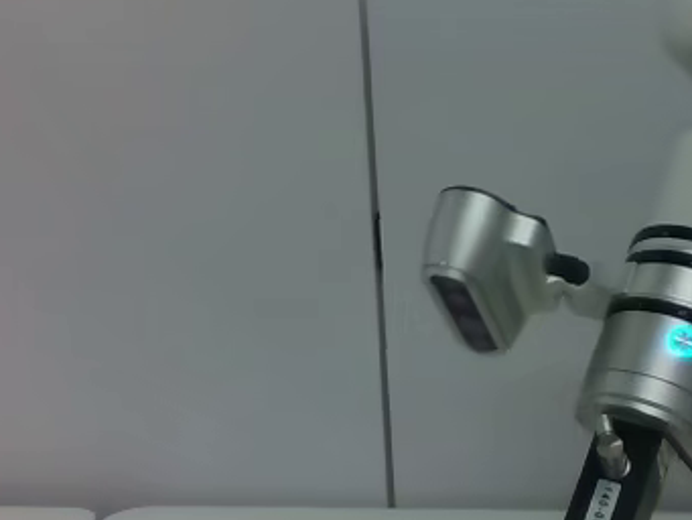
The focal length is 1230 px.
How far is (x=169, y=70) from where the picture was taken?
84.3 centimetres

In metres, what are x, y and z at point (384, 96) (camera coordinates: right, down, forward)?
(0.025, -0.107, 0.816)

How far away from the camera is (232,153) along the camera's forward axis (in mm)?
843

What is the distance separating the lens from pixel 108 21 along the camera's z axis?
0.85 meters

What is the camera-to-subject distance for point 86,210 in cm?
87.0

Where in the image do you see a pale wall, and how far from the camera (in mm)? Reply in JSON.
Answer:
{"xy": [98, 135], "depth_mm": 860}

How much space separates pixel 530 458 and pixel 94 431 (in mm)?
314

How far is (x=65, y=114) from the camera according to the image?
86.3 cm

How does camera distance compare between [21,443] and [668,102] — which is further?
[21,443]

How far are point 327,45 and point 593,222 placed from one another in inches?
8.19

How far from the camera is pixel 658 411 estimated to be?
1.562 feet

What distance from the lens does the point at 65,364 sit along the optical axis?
0.89m

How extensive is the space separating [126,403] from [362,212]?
22.3 cm

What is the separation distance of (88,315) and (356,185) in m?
0.22

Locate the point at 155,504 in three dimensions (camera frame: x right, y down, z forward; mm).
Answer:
(-138, 177, 890)

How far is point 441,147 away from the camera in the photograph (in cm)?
81.3
